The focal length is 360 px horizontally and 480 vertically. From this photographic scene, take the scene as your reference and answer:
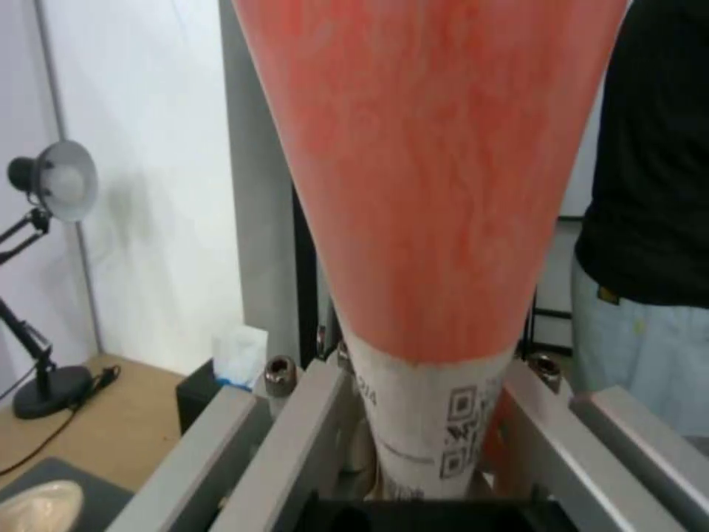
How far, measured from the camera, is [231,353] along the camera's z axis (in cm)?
72.4

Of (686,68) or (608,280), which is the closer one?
(686,68)

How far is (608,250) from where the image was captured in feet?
2.848

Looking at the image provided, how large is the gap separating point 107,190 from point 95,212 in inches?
2.94

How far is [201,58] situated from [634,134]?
3.066 ft

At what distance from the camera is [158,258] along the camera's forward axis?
88.2 cm

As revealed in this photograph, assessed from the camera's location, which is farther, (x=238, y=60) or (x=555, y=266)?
(x=555, y=266)

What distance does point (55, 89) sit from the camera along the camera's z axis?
0.904 m

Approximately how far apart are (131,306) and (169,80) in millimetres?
468

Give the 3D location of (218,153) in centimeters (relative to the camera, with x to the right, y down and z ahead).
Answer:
(-28.4, -18.3, 75.0)

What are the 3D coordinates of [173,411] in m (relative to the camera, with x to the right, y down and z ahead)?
(-0.405, 0.238, 0.802)

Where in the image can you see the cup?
(436,170)

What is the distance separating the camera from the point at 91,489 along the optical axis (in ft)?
2.076

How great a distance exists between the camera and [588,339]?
3.069 feet

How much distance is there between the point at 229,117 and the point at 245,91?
2.63 inches

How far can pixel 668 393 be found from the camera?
817 mm

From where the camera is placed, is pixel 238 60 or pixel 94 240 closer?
pixel 238 60

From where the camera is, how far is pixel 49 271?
1.012m
